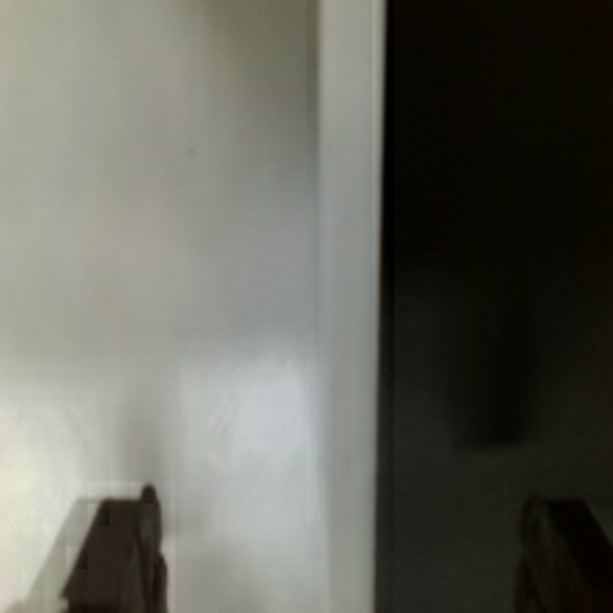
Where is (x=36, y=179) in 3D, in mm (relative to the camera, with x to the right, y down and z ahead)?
(-55, -14, 87)

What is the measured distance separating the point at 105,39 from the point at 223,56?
2.2 centimetres

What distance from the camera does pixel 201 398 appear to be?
3.83 inches

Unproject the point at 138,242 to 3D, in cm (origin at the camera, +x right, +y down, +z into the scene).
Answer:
(-3.6, -0.7, 9.0)

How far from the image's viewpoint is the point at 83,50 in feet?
0.271

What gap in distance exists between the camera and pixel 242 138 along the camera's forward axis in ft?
0.285

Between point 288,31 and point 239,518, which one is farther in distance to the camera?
point 239,518

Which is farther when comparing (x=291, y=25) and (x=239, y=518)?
(x=239, y=518)

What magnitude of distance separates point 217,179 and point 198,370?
0.025 meters

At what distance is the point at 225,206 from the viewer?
8.9cm

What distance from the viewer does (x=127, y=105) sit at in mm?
85

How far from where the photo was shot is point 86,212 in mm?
88

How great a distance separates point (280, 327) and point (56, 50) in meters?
0.053

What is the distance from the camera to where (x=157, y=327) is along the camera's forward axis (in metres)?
0.094

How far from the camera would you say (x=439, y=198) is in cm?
7.8

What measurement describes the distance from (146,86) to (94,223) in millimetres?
20

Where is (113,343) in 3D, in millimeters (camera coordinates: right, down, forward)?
(-43, 5, 94)

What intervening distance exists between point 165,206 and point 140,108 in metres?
0.012

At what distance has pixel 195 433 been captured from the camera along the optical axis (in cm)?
9.9

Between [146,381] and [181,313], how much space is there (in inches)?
0.49
